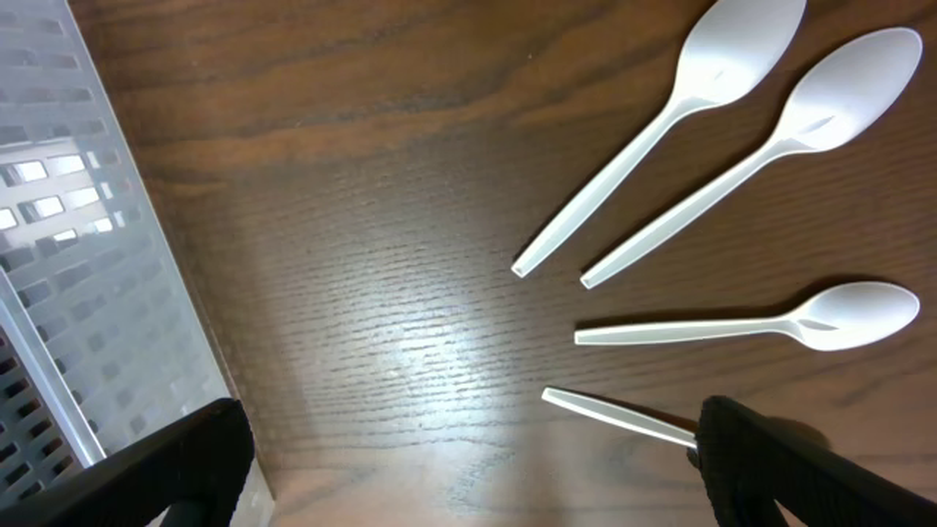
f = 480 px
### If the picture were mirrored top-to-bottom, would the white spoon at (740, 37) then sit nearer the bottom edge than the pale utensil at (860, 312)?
Yes

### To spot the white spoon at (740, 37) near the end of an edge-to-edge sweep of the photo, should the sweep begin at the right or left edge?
Left

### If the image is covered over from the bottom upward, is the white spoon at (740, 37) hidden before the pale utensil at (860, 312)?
No

